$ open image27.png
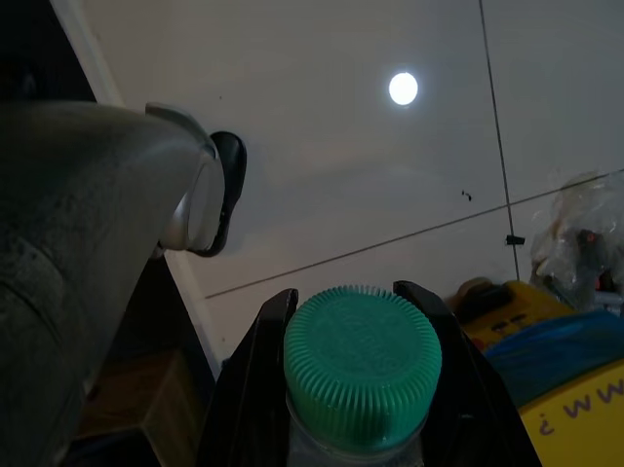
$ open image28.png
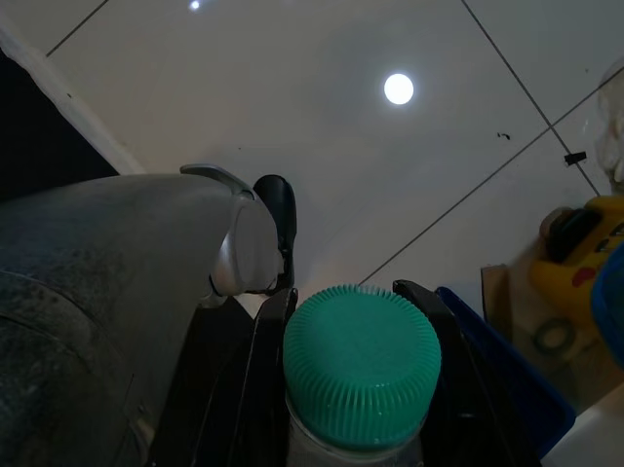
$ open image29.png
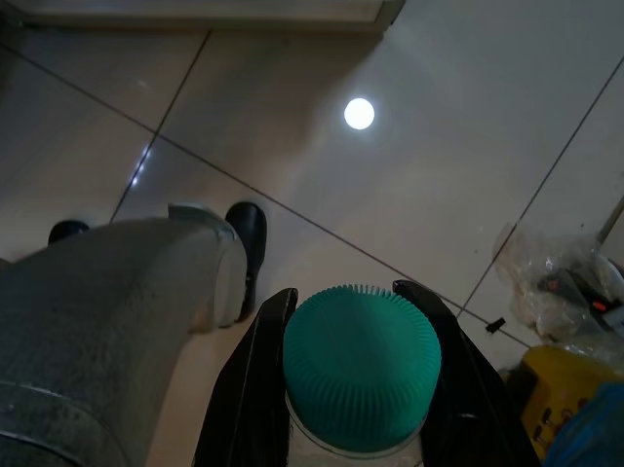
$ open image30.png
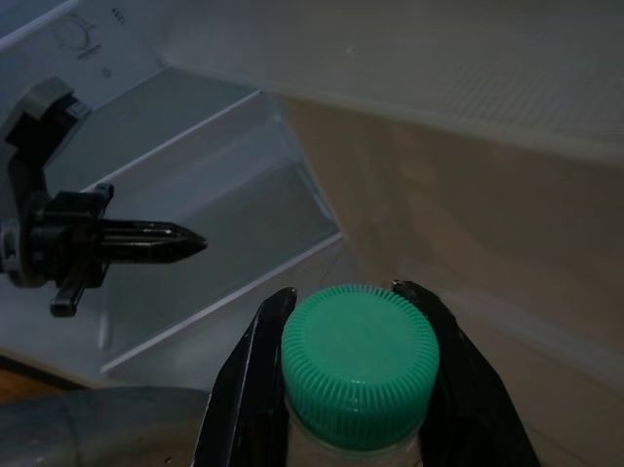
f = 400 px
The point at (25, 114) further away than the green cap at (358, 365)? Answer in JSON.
{"value": true}

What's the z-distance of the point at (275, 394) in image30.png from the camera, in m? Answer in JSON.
{"value_m": 0.067}

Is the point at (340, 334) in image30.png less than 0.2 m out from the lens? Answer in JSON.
{"value": true}

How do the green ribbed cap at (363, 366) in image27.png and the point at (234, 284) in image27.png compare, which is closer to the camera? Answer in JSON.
{"value": "green ribbed cap at (363, 366) in image27.png"}

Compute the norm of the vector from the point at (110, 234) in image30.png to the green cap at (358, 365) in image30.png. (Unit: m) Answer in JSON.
{"value_m": 0.246}

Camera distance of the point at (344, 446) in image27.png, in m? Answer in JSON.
{"value_m": 0.065}

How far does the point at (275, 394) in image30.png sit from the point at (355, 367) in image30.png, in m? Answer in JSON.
{"value_m": 0.015}

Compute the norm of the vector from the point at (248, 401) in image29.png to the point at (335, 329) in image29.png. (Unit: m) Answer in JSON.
{"value_m": 0.019}

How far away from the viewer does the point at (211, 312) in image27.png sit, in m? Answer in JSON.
{"value_m": 0.695}

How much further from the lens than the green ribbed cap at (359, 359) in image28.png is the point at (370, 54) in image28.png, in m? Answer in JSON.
{"value_m": 0.555}

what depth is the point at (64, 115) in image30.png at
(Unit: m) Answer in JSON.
{"value_m": 0.227}

